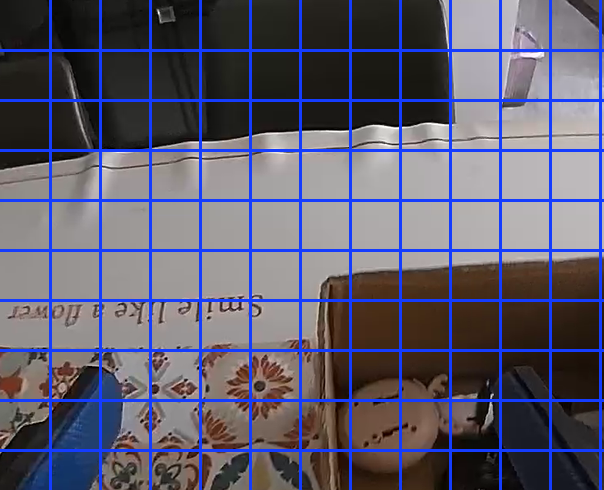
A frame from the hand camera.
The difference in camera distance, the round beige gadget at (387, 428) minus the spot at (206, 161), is -0.286 m.
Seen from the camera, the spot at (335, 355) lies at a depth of 0.339 m.
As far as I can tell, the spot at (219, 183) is 0.579 m from the camera.
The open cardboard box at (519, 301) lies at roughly 0.298 m from the camera.
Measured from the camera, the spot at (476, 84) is 1.519 m away.
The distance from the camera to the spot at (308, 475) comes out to 0.353 m.
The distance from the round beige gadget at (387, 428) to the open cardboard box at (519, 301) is 0.121 m.
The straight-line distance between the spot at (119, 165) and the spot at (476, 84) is 1.276 m.
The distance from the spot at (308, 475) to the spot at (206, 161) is 0.395 m.
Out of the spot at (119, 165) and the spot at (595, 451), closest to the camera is the spot at (595, 451).
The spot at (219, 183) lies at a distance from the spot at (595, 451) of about 0.536 m.
